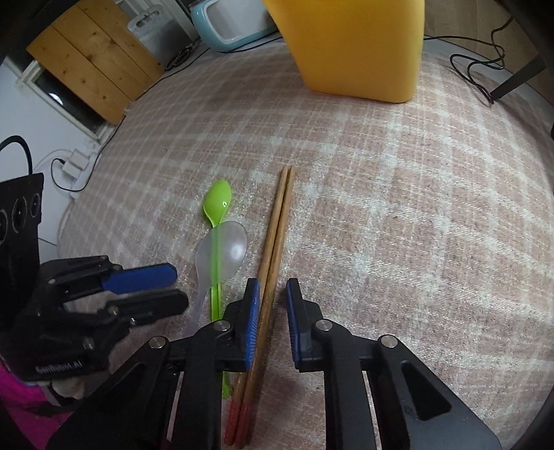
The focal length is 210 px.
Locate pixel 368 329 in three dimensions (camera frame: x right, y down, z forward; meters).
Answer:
(0.055, 0.058, 0.105)

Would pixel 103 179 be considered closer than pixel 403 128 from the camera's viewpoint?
No

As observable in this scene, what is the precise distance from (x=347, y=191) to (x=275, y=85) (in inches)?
6.59

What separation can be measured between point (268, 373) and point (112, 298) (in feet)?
0.669

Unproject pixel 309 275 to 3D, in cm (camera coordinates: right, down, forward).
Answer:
(2.2, 2.8, 12.8)

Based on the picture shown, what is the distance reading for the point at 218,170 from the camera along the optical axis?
0.613 ft

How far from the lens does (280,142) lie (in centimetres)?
17.3

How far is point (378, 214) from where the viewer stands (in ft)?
0.411

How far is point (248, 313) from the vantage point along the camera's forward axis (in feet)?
0.292

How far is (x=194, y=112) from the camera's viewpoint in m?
0.249

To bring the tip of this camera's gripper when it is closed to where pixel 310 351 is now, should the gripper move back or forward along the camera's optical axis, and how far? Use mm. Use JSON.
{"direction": "back", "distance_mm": 61}

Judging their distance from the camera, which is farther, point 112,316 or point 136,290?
point 136,290

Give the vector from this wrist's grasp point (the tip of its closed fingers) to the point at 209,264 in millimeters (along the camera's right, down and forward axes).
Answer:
(-50, -10, 27)

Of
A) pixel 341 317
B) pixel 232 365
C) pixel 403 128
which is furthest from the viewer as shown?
pixel 403 128

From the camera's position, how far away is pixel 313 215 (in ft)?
0.462

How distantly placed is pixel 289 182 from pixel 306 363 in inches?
4.73

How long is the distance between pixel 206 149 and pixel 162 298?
0.516 feet

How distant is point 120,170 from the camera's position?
0.922ft

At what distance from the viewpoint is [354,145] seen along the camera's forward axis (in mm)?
148

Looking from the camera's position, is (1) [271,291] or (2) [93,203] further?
(2) [93,203]

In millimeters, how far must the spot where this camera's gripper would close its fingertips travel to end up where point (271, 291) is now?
4

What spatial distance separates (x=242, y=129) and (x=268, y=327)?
0.179 m

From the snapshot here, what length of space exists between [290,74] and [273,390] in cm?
31.0

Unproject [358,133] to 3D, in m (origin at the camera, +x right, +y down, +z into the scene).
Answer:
(0.069, -0.078, 0.150)

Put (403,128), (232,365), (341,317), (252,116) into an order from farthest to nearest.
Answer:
1. (252,116)
2. (403,128)
3. (341,317)
4. (232,365)

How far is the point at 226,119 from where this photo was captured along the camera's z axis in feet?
0.699

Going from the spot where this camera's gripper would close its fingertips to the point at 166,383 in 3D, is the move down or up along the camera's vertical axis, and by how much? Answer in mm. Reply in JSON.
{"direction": "down", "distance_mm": 17}
